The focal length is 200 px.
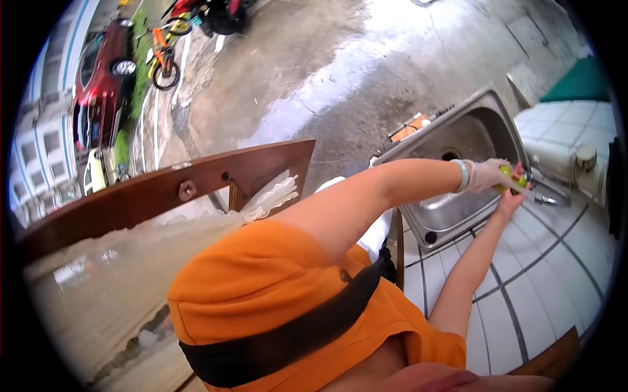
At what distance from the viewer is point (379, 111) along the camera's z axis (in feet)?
3.824

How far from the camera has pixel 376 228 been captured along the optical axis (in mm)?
598

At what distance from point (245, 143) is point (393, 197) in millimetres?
1613

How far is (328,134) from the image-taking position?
1.336 meters

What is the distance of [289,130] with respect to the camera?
1444mm

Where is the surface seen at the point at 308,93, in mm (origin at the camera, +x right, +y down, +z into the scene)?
(-56, -670, 1305)

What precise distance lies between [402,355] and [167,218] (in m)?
0.521

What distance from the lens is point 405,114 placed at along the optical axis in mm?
1142

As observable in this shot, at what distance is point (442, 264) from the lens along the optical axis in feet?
1.529

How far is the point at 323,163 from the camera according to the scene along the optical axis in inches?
56.27

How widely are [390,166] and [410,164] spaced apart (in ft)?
0.109

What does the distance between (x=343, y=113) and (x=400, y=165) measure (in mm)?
1099

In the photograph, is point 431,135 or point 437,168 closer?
point 437,168

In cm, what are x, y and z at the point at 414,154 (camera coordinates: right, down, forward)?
(34.9, -12.0, 65.0)

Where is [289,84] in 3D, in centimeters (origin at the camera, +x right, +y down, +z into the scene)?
(-20.0, -77.0, 134.3)

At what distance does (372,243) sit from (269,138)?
123.4cm

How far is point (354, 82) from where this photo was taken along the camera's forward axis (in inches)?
45.81

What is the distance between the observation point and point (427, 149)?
64.3 centimetres

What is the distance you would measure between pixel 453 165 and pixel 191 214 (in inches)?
23.15
